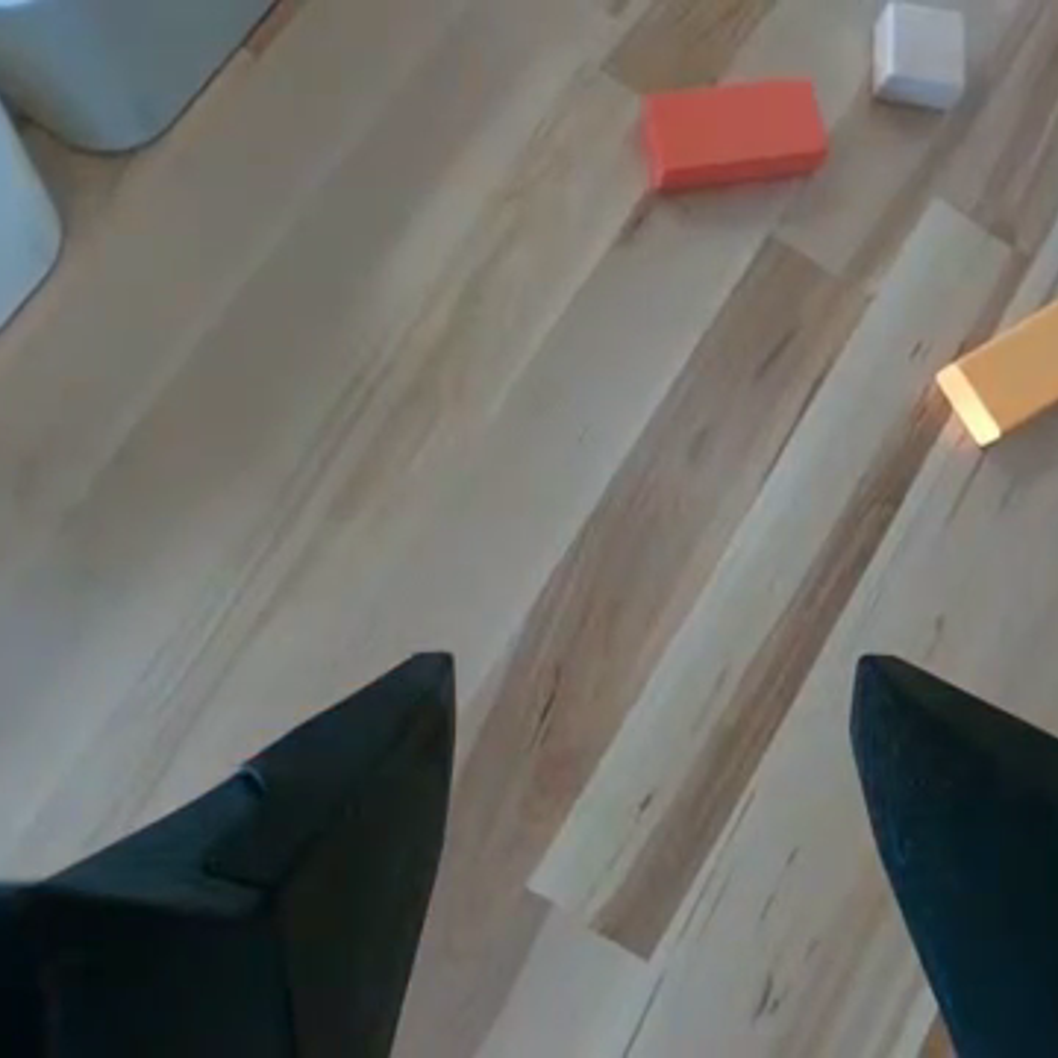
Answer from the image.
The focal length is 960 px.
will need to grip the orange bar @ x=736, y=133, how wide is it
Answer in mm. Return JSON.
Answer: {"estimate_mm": 32}
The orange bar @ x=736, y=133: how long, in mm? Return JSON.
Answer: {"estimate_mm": 60}
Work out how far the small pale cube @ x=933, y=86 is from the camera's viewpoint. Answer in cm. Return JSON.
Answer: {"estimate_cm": 33.9}
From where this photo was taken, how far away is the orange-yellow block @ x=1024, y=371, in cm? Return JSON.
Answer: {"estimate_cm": 31.9}
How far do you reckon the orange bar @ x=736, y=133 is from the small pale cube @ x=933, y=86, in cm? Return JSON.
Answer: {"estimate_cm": 8.0}
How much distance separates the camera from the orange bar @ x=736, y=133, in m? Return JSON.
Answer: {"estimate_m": 0.321}
